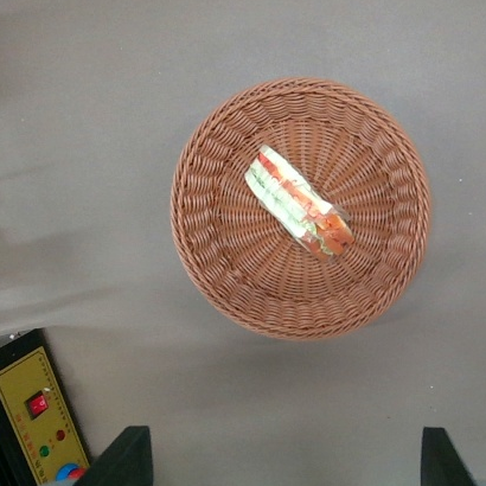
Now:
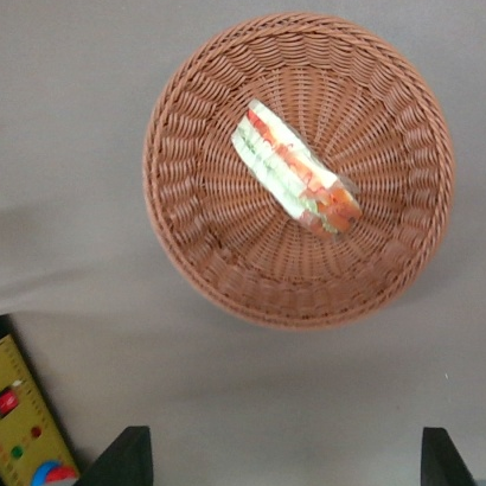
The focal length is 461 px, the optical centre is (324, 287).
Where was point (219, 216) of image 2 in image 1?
[232, 242]
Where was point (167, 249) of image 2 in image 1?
[188, 268]
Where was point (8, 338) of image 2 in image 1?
[41, 349]
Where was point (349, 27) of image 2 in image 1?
[342, 89]
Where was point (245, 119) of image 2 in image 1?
[257, 160]
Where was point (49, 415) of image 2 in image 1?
[71, 421]
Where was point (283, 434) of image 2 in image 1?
[284, 442]
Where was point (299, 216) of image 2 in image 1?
[301, 236]
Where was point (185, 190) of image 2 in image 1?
[204, 219]
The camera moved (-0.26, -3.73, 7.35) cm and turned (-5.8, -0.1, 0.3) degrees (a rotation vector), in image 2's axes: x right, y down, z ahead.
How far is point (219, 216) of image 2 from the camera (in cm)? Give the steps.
Match in image 1: (232, 242)
Lens distortion: small
Without the rotation = (232, 242) rotated by (5.8, 0.1, -0.3) degrees = (231, 195)
Shift in y = 195 - 216 = -21 px
Pixels from centre = 195 - 287 = -92 px
Depth = (focal length * move down - pixels from centre * move ahead) / shift = (461 * (-3.73) - (-92) * 7.35) / (-21) = (-1719.53 - (-676.2)) / (-21) = -1043.33 / (-21) = 49.7 cm
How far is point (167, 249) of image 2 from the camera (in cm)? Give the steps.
Match in image 1: (188, 268)
Lens distortion: small
Without the rotation = (188, 268) rotated by (5.8, 0.1, -0.3) degrees = (187, 222)
Shift in y = 222 - 249 = -27 px
Pixels from centre = 222 - 287 = -65 px
Depth = (focal length * move down - pixels from centre * move ahead) / shift = (461 * (-3.73) - (-65) * 7.35) / (-27) = (-1719.53 - (-477.75)) / (-27) = -1241.78 / (-27) = 46.0 cm
